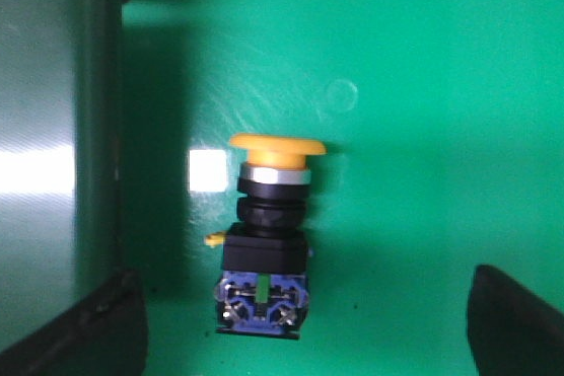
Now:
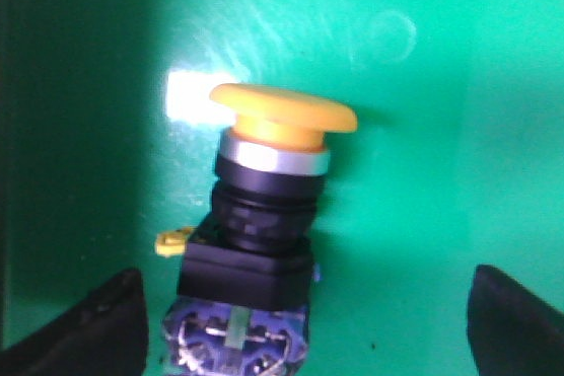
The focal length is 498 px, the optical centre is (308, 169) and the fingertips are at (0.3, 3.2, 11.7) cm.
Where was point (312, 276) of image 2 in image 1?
[307, 252]
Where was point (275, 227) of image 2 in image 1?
[281, 219]
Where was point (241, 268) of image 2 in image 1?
[261, 248]
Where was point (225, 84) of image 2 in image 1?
[238, 135]
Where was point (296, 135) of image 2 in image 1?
[288, 159]
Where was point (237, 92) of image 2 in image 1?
[248, 136]
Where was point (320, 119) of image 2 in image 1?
[302, 148]
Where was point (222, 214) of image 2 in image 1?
[246, 215]
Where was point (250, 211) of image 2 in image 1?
[264, 210]
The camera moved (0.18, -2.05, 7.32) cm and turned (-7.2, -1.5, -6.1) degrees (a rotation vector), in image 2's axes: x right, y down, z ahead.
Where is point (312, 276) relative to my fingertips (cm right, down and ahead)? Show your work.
Match in image 1: (307, 252)
Lens distortion: small
With the camera's turn undone = (307, 252) rotated by (7.2, 1.5, 6.1) degrees = (315, 189)
Disparity in y = 189 - 276 = -87 px
Pixels from centre = 189 - 169 = 20 px
Depth = (focal length * move down - pixels from centre * move ahead) / disparity = (498 * (-2.05) - 20 * 7.32) / (-87) = (-1020.9 - 146.4) / (-87) = -1167.3 / (-87) = 13.4 cm
Right of the camera = (x - centre x) * depth / focal length = (312 - 308) * 13.4 / 498 = 0.1 cm
Down from the camera = (y - centre y) * depth / focal length = (276 - 169) * 13.4 / 498 = 2.9 cm
From the fingertips = (right, down, depth) - fingertips = (0.1, 2.9, 13.4) - (0.3, 3.2, 11.7) = (-0.2, -0.3, 1.7) cm
Between the fingers? no
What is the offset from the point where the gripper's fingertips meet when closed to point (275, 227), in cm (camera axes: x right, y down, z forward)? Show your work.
Match in image 1: (281, 219)
Lens distortion: small
With the camera's turn undone = (281, 219) rotated by (7.2, 1.5, 6.1) degrees = (292, 154)
Disparity in y = 154 - 227 = -73 px
Pixels from centre = 154 - 169 = -15 px
Depth = (focal length * move down - pixels from centre * move ahead) / disparity = (498 * (-2.05) - (-15) * 7.32) / (-73) = (-1020.9 - (-109.8)) / (-73) = -911.1 / (-73) = 12.5 cm
Right of the camera = (x - centre x) * depth / focal length = (275 - 308) * 12.5 / 498 = -0.8 cm
Down from the camera = (y - centre y) * depth / focal length = (227 - 169) * 12.5 / 498 = 1.5 cm
From the fingertips = (right, down, depth) - fingertips = (-0.8, 1.5, 12.5) - (0.3, 3.2, 11.7) = (-1.1, -1.7, 0.8) cm
Between the fingers? maybe
